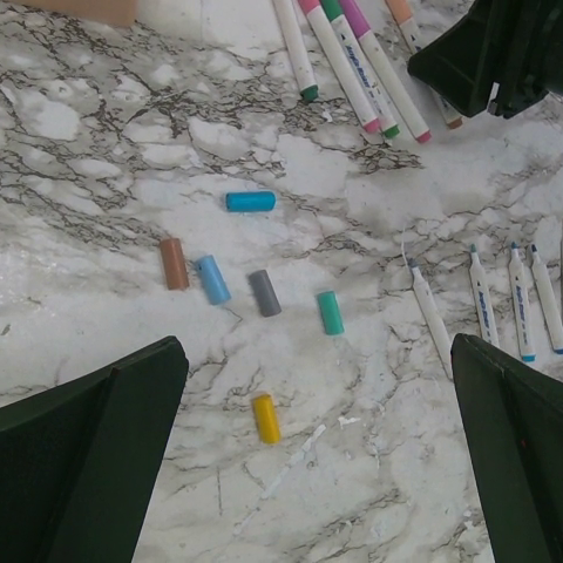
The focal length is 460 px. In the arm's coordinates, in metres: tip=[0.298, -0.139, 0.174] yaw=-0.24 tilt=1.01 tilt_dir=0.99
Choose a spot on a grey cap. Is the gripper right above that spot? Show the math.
Grey cap: pixel (260, 284)
Spot straight below the gripper: (205, 328)
Gap right in the image: about 0.034 m
Gap up in the image: about 0.029 m
Image right, in the arm's axes = (cos(yaw), sin(yaw)) = (cos(-0.24), sin(-0.24)) = (0.971, -0.238)
Image up, in the arm's axes = (-sin(yaw), cos(yaw)) = (0.238, 0.971)
Move = gap right * image right + gap up * image up = 0.034 * (0.971, -0.238) + 0.029 * (0.238, 0.971) = (0.040, 0.020) m
Goal = tip + move = (0.298, -0.139) + (0.040, 0.020) = (0.338, -0.119) m
Distance to move = sqrt(0.040^2 + 0.020^2) = 0.045 m
Lined up (within 0.02 m)? 0.045 >= 0.02, so no
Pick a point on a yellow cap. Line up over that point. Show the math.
Yellow cap: pixel (263, 407)
Spot straight below the gripper: (205, 328)
Gap right in the image: about 0.037 m
Gap up in the image: about -0.053 m
Image right, in the arm's axes = (cos(yaw), sin(yaw)) = (cos(-0.24), sin(-0.24)) = (0.971, -0.238)
Image up, in the arm's axes = (-sin(yaw), cos(yaw)) = (0.238, 0.971)
Move = gap right * image right + gap up * image up = 0.037 * (0.971, -0.238) + (-0.053) * (0.238, 0.971) = (0.023, -0.060) m
Goal = tip + move = (0.298, -0.139) + (0.023, -0.060) = (0.321, -0.199) m
Distance to move = sqrt(0.023^2 + (-0.060)^2) = 0.064 m
Already lined up (within 0.02 m)? 0.064 >= 0.02, so no
